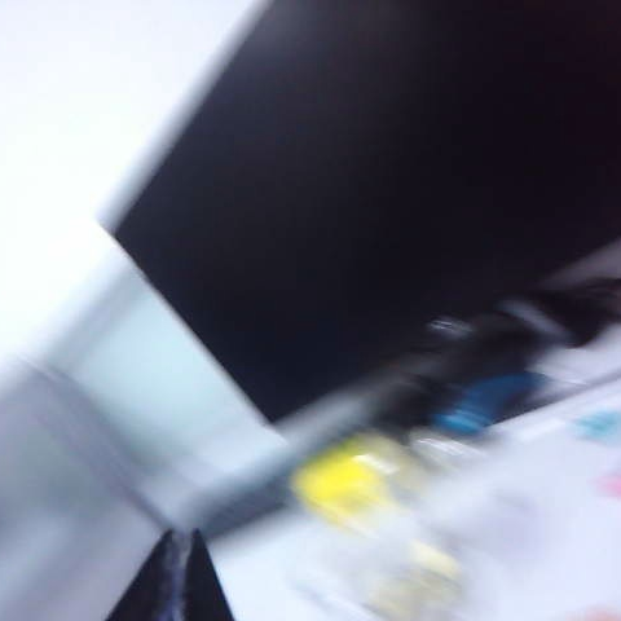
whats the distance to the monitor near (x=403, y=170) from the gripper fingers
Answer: about 44.3 cm
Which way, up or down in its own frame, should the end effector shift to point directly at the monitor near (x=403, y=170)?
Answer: down
